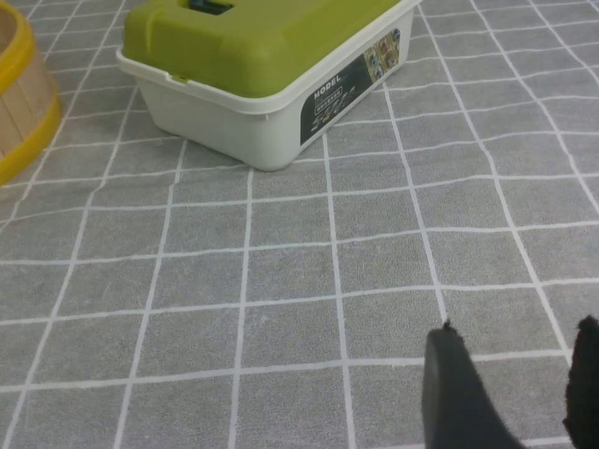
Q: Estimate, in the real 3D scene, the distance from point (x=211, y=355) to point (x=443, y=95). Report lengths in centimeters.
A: 27.2 centimetres
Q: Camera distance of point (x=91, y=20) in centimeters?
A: 62.1 centimetres
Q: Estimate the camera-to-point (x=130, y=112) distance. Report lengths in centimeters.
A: 45.9 centimetres
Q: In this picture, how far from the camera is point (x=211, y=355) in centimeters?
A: 27.2 centimetres
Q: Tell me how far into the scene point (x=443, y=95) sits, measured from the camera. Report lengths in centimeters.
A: 43.0 centimetres
